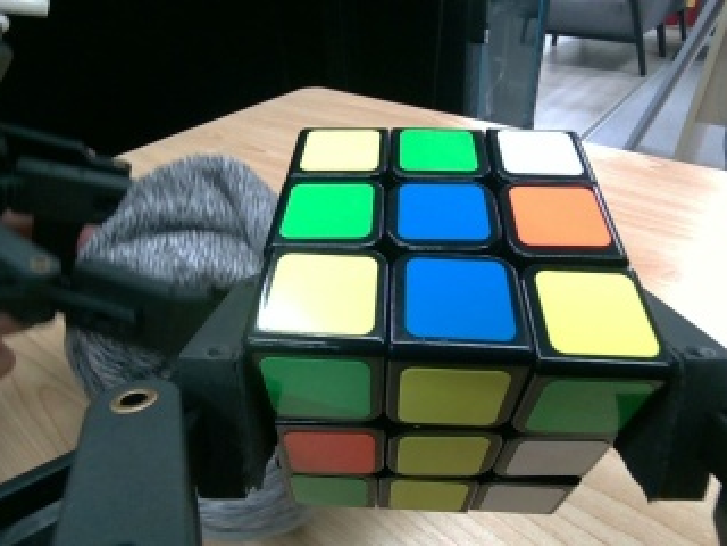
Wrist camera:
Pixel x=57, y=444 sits 239mm from the camera.
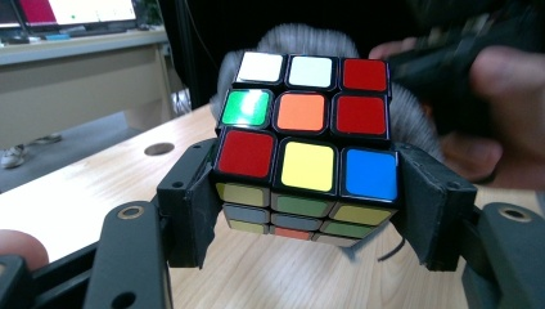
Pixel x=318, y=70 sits 96mm from the camera.
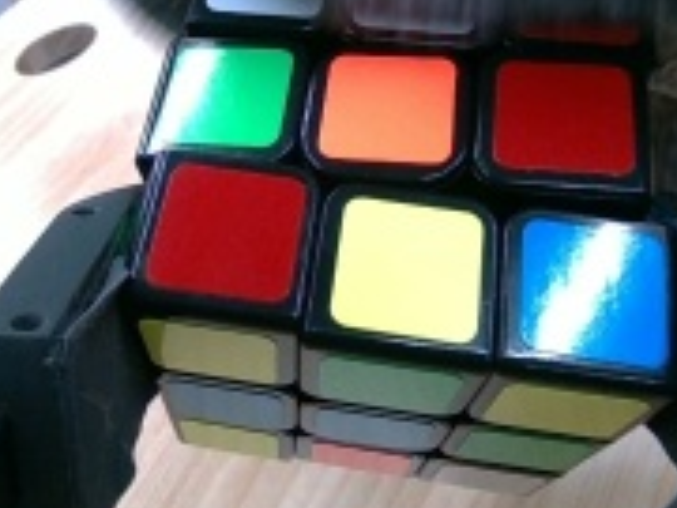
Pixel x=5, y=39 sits 472mm from the camera.
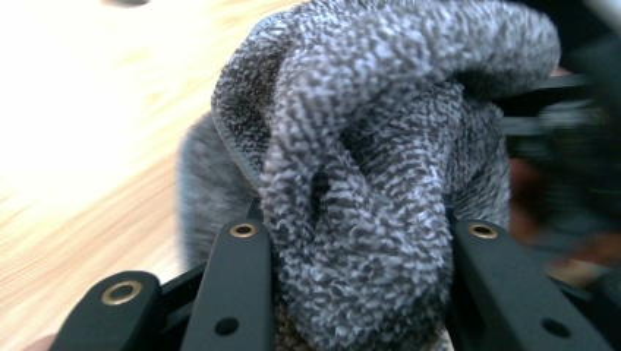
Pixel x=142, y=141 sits 235mm from the camera.
